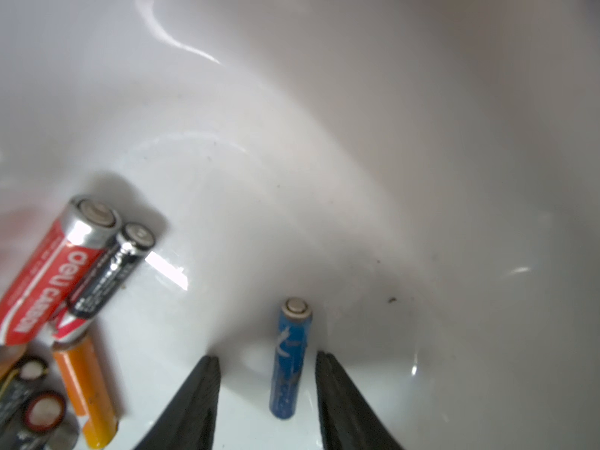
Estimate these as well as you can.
- sideways and vertical correction to aim the gripper at the storage box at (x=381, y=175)? Give it in cm.
- 3.5 cm to the right, 6.5 cm up
- sideways and vertical correction to aim the gripper at the blue battery? Give it in cm.
- 0.6 cm to the right, 1.2 cm up
- camera to the storage box distance pls
Give it in cm.
- 7.9 cm
